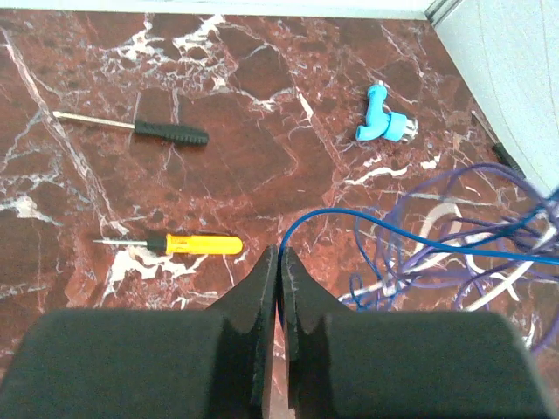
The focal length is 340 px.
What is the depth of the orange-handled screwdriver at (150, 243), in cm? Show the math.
Actual size ≈ 13.2 cm
Endpoints: (94, 242), (242, 245)
Size in the image = sqrt((242 - 94)^2 + (245 - 242)^2) = 148 px
Distance from the camera = focal length * actual size / size in the image = 340 * 13.2 / 148 = 30.3 cm
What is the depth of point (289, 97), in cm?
44.8
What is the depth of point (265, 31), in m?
0.475
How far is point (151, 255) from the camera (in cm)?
31.5
